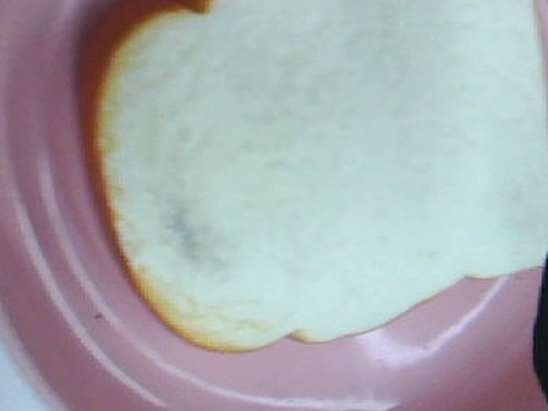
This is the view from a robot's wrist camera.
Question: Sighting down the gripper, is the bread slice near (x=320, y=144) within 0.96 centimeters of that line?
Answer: nope

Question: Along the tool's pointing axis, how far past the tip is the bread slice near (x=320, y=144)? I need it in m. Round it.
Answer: 0.08 meters in the pointing direction.

